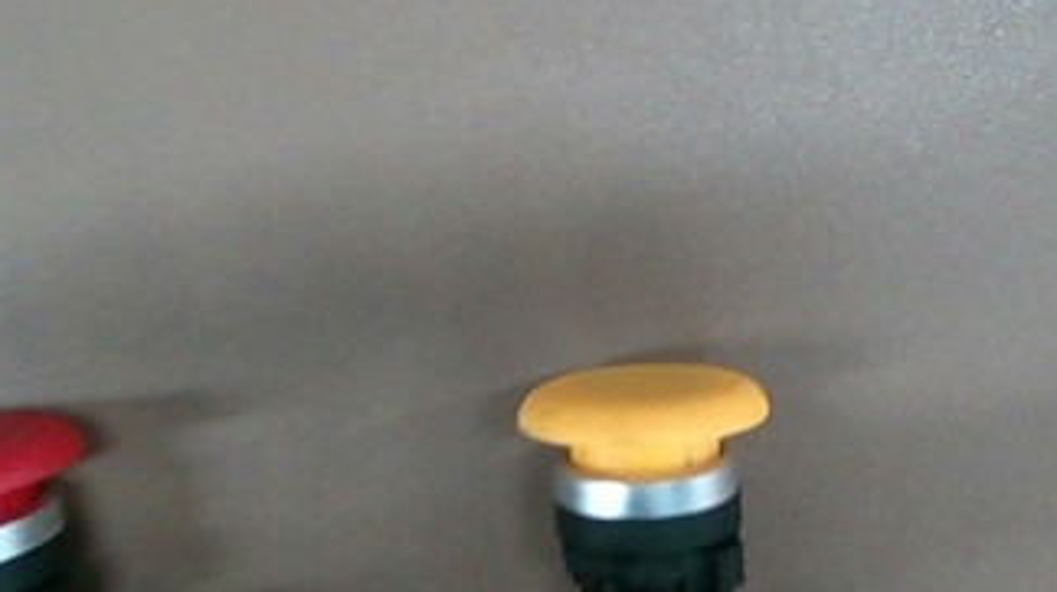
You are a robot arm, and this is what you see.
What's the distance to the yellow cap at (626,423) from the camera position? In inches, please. About 8 inches from the camera.
